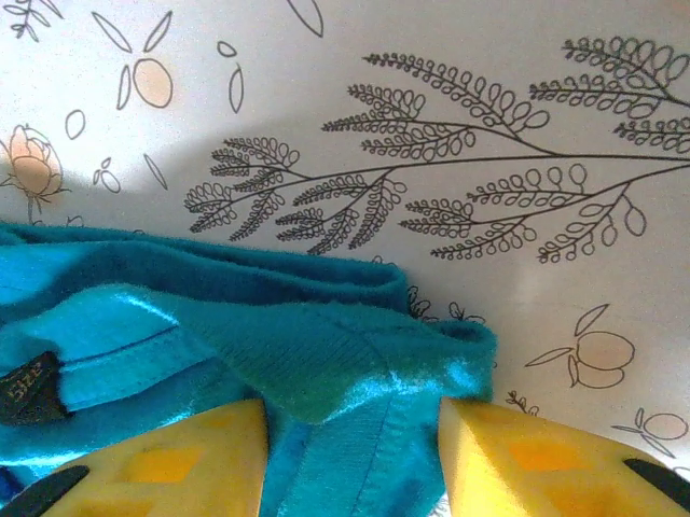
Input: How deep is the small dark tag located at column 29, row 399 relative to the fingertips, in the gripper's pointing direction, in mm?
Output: 6 mm
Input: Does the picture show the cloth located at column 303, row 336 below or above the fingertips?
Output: above
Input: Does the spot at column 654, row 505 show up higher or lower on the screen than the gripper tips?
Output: lower
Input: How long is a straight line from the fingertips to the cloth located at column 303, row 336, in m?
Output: 0.028 m
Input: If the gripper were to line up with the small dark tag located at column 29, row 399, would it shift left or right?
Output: left
